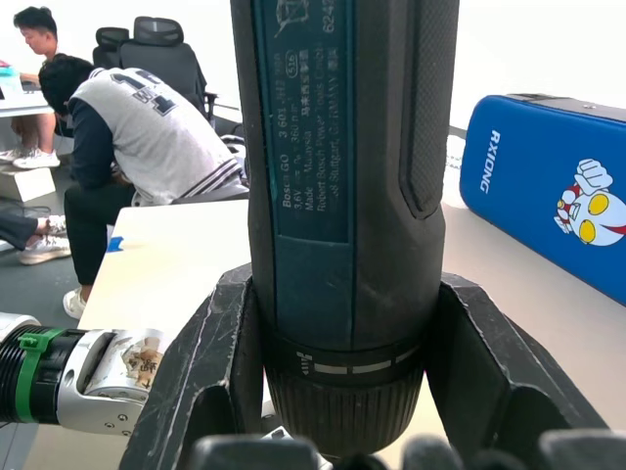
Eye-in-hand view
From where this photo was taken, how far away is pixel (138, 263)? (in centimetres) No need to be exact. Approx. 50cm
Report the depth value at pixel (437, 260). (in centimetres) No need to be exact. Approx. 7cm
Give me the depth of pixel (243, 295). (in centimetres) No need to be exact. Approx. 7cm
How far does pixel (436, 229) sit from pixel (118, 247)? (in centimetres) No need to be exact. Approx. 55cm
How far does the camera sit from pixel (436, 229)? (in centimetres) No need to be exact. Approx. 7cm
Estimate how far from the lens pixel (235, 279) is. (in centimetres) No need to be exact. Approx. 8cm
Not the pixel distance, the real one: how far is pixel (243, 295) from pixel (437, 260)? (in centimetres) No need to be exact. Approx. 4cm
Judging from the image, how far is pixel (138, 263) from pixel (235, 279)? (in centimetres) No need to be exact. Approx. 47cm
